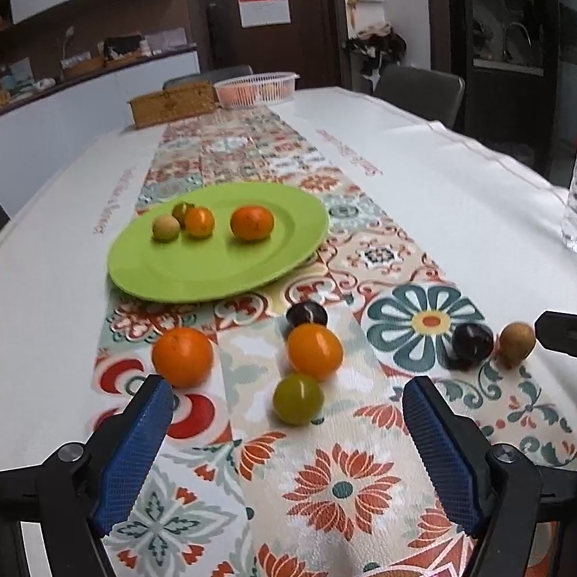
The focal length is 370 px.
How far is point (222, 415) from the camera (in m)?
0.202
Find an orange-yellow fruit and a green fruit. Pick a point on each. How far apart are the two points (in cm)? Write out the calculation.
Orange-yellow fruit: pixel (181, 356), depth ~ 20.5 cm
Green fruit: pixel (296, 399), depth ~ 18.4 cm
Gap across the image ~ 6.9 cm
Depth gap = 20.5 - 18.4 = 2.1 cm
Distance = sqrt(gap across the image**2 + depth gap**2) = sqrt(6.9**2 + 2.1**2) = 7.2 cm
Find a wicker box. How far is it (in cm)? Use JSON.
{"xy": [191, 99], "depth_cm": 93.8}
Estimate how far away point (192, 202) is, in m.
0.408
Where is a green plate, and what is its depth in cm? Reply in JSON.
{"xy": [221, 265], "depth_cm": 31.7}
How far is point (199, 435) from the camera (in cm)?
19.2
